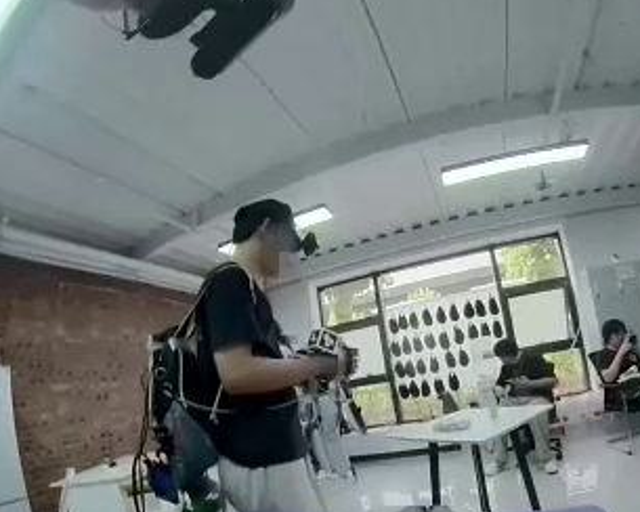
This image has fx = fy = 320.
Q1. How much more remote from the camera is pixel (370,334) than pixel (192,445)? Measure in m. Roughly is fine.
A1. 3.8

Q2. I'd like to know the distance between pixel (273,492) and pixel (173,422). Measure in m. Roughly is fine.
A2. 0.3

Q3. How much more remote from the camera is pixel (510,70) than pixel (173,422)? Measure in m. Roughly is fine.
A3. 1.2

